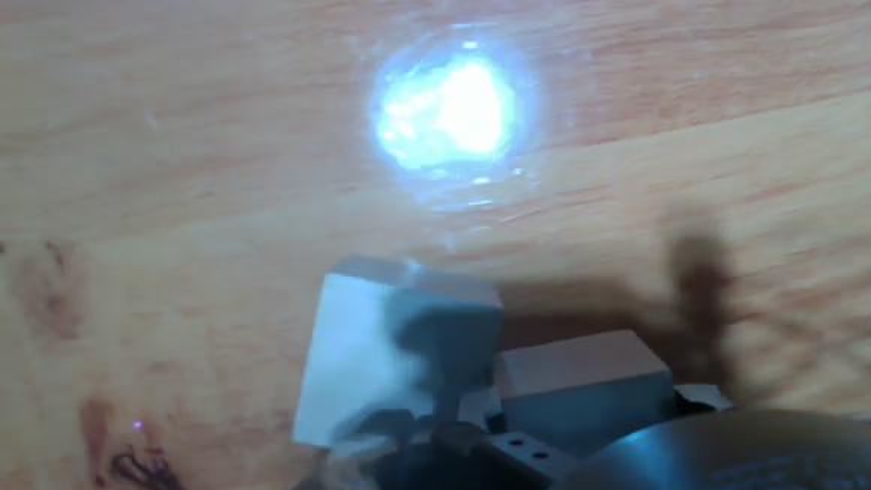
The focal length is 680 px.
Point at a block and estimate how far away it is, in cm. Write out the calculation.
Location: (611, 396)
Endpoints: (506, 411), (671, 381)
Apparent span = sqrt((671 - 506)^2 + (411 - 381)^2) = 168 px
Physical span: about 4.2 cm
Depth = focal length * physical span / apparent span = 680 * 4.2 / 168 = 17.0 cm
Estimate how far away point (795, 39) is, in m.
0.281
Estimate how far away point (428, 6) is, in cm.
27.5
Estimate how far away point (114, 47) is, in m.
0.272
